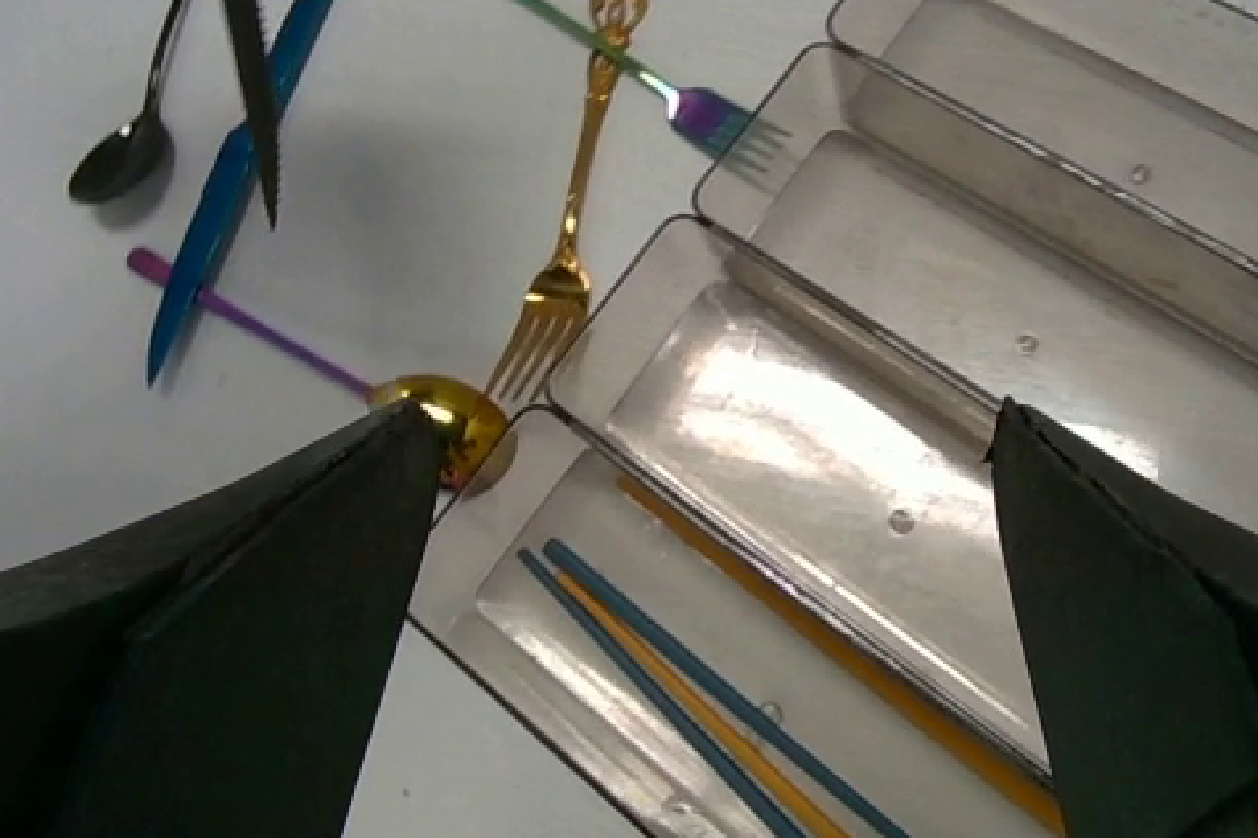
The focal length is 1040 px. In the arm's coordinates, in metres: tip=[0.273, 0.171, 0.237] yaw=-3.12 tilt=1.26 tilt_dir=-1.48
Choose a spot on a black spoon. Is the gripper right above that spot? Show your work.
Black spoon: pixel (117, 165)
Spot straight below the gripper: (858, 591)
Gap right in the picture ≈ -0.319 m
Gap up in the picture ≈ 0.180 m
Picture right, in the arm's axes = (cos(yaw), sin(yaw)) = (cos(-3.12), sin(-3.12)) = (-1.000, -0.022)
Picture up, in the arm's axes = (-sin(yaw), cos(yaw)) = (0.022, -1.000)
Move = gap right * picture right + gap up * picture up = -0.319 * (-1.000, -0.022) + 0.180 * (0.022, -1.000) = (0.323, -0.173) m
Goal = tip + move = (0.273, 0.171) + (0.323, -0.173) = (0.596, -0.002) m
Distance to move = sqrt(0.323^2 + (-0.173)^2) = 0.366 m
Lined up (within 0.02 m)? 0.366 >= 0.02, so no
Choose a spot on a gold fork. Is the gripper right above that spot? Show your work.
Gold fork: pixel (558, 297)
Spot straight below the gripper: (858, 591)
Gap right in the picture ≈ -0.116 m
Gap up in the picture ≈ 0.113 m
Picture right, in the arm's axes = (cos(yaw), sin(yaw)) = (cos(-3.12), sin(-3.12)) = (-1.000, -0.022)
Picture up, in the arm's axes = (-sin(yaw), cos(yaw)) = (0.022, -1.000)
Move = gap right * picture right + gap up * picture up = -0.116 * (-1.000, -0.022) + 0.113 * (0.022, -1.000) = (0.118, -0.110) m
Goal = tip + move = (0.273, 0.171) + (0.118, -0.110) = (0.391, 0.061) m
Distance to move = sqrt(0.118^2 + (-0.110)^2) = 0.161 m
Lined up (within 0.02 m)? 0.161 >= 0.02, so no
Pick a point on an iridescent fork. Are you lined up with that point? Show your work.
Iridescent fork: pixel (706, 120)
Spot straight below the gripper: (858, 591)
Gap right in the picture ≈ -0.057 m
Gap up in the picture ≈ 0.186 m
Picture right, in the arm's axes = (cos(yaw), sin(yaw)) = (cos(-3.12), sin(-3.12)) = (-1.000, -0.022)
Picture up, in the arm's axes = (-sin(yaw), cos(yaw)) = (0.022, -1.000)
Move = gap right * picture right + gap up * picture up = -0.057 * (-1.000, -0.022) + 0.186 * (0.022, -1.000) = (0.061, -0.185) m
Goal = tip + move = (0.273, 0.171) + (0.061, -0.185) = (0.334, -0.014) m
Distance to move = sqrt(0.061^2 + (-0.185)^2) = 0.195 m
Lined up (within 0.02 m)? 0.195 >= 0.02, so no
